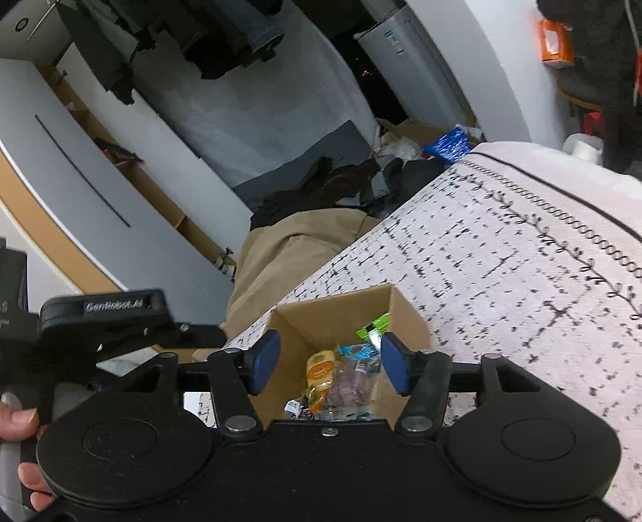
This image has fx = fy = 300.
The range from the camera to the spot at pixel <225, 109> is 160.2 centimeters.
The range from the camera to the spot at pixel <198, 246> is 176.4 centimeters.
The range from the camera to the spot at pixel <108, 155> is 131.3 centimeters.
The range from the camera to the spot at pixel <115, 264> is 88.4 centimeters.
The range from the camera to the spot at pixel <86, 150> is 103.0 centimeters.
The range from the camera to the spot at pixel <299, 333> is 35.8 centimeters.
